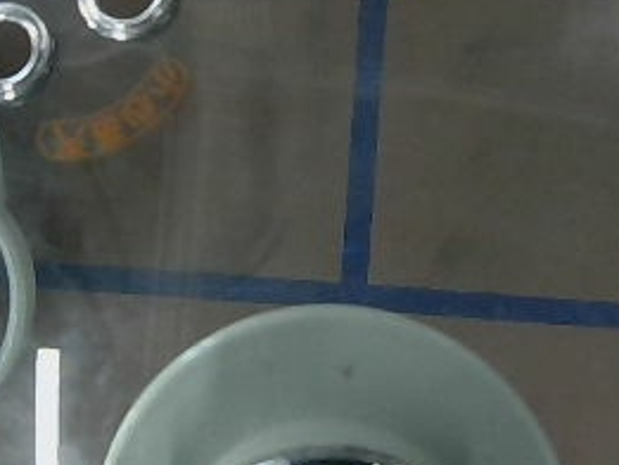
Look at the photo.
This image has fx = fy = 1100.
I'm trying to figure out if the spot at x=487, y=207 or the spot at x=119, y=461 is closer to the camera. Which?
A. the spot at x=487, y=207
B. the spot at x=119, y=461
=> B
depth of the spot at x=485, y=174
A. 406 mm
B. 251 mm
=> A
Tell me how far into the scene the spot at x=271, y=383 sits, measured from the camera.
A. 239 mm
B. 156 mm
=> B
